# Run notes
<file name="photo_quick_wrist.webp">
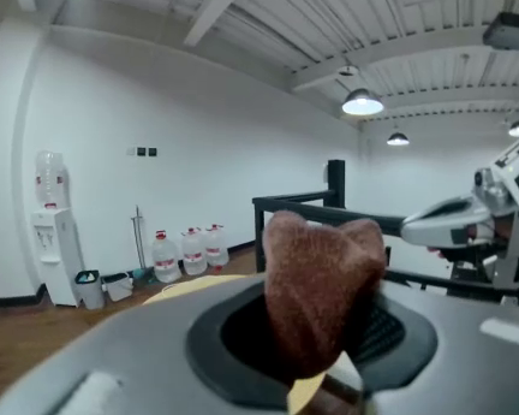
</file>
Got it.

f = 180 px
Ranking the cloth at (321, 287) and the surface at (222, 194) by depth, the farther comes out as the surface at (222, 194).
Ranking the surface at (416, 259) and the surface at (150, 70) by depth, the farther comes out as the surface at (416, 259).
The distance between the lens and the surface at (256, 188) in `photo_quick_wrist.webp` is 2.24 meters.
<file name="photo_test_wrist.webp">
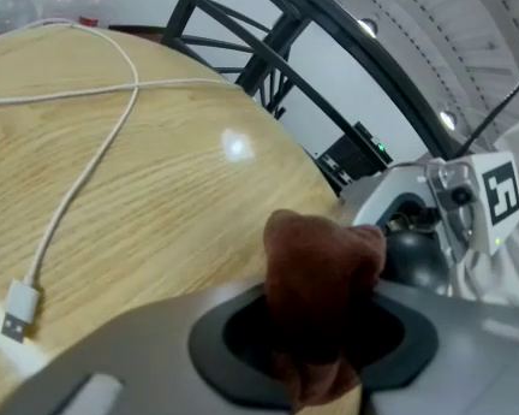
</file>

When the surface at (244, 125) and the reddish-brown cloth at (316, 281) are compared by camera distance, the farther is the surface at (244, 125).
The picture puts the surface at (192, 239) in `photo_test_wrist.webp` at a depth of 0.13 meters.
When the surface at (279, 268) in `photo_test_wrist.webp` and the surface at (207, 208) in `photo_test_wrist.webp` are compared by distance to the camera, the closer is the surface at (279, 268) in `photo_test_wrist.webp`.
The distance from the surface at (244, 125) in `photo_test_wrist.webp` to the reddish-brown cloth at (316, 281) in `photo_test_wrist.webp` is 0.23 meters.
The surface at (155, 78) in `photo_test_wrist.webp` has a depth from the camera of 0.18 meters.
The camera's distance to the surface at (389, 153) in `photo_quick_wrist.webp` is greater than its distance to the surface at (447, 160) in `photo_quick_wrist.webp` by 0.86 meters.
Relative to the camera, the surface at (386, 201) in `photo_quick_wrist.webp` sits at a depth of 3.24 meters.
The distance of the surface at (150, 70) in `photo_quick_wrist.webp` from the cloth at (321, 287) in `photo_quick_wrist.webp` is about 2.12 meters.
